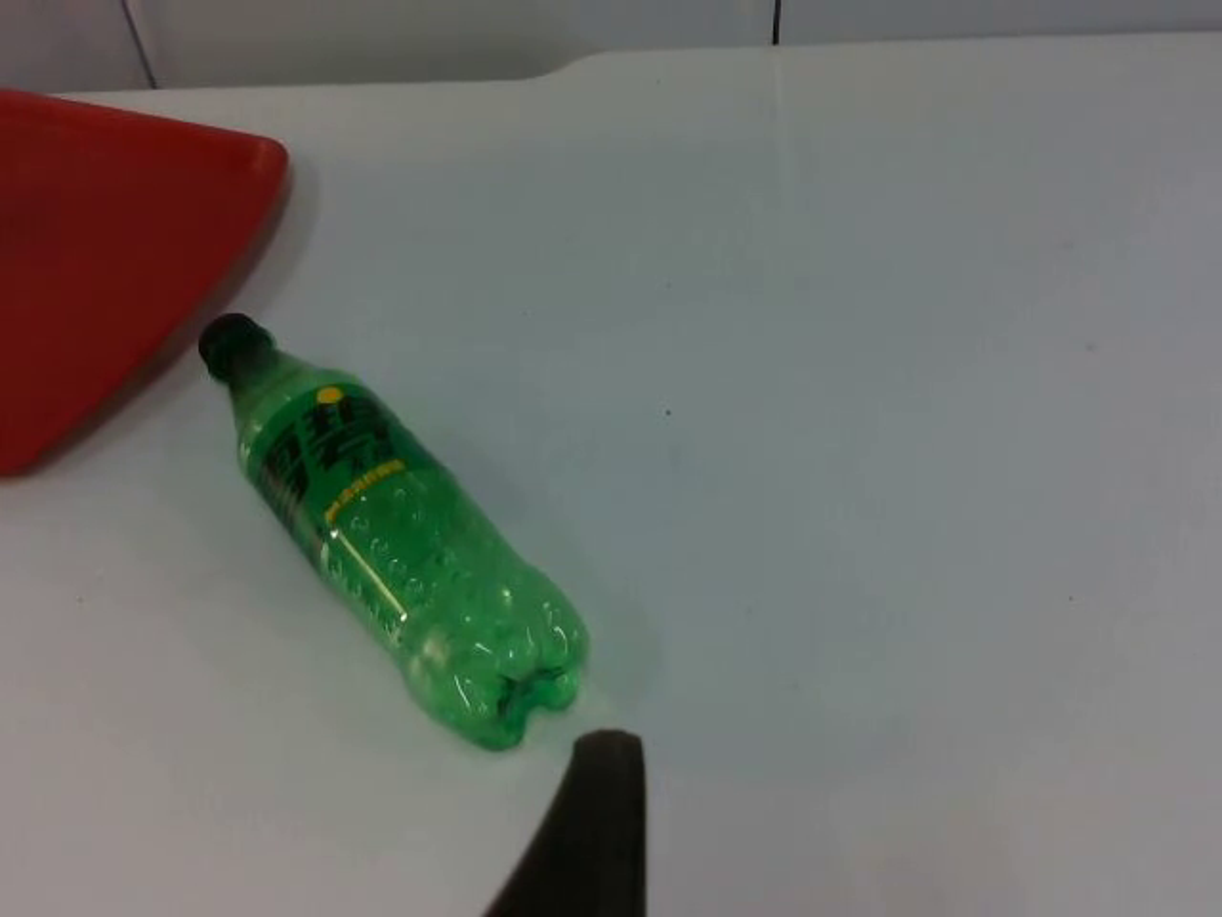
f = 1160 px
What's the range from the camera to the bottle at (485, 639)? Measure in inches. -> The camera is 16.1 in from the bottle at (485, 639).
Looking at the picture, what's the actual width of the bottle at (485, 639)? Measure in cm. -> My estimate is 6.1 cm.
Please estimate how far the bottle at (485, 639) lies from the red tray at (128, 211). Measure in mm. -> Roughly 373 mm.
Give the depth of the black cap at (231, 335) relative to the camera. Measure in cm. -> 52.1 cm from the camera.
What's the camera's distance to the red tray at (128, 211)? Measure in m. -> Around 0.634 m.
